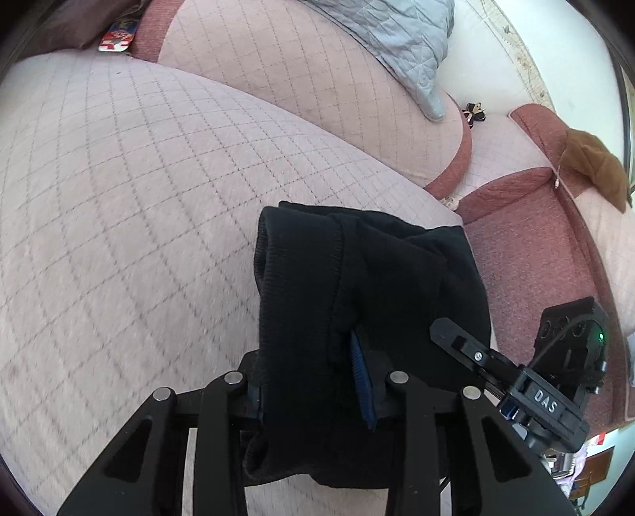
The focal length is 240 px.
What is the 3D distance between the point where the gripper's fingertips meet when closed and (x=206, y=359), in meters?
0.072

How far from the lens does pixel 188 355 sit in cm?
12.8

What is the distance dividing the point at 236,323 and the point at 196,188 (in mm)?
115

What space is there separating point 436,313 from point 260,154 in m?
0.227

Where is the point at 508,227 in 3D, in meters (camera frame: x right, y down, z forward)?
(0.548, -0.110, 0.526)

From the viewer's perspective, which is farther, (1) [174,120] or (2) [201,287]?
(1) [174,120]

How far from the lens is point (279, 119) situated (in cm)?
29.9

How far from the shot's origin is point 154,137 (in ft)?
0.556

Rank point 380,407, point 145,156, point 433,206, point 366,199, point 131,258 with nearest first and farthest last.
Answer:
point 380,407
point 131,258
point 145,156
point 366,199
point 433,206

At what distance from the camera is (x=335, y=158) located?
0.325 m

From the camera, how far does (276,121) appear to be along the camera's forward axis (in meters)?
0.290

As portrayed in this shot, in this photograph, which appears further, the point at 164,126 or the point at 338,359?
the point at 164,126

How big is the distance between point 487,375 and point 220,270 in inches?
7.47

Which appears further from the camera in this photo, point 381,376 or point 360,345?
point 360,345

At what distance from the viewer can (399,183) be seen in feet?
1.403

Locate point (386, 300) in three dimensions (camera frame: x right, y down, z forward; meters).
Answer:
(0.038, 0.019, 0.129)

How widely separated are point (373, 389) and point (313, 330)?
3.9 cm

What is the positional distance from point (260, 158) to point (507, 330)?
647 mm

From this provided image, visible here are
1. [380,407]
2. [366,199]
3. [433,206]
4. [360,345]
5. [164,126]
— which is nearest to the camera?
[380,407]

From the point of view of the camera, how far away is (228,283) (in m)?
0.164

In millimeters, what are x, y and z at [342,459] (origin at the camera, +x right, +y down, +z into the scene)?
(15, 107, 104)

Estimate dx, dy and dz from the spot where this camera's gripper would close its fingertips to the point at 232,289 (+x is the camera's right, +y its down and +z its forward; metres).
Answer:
(-0.058, -0.018, 0.034)

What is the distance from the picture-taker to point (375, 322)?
0.411 feet

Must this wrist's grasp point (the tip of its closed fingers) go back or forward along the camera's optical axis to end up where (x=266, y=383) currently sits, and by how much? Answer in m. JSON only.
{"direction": "back", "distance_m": 0.043}

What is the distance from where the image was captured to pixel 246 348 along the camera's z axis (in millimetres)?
153

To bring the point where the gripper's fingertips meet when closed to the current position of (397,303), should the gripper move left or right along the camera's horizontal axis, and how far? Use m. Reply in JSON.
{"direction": "right", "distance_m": 0.046}

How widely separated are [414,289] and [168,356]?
0.502 feet
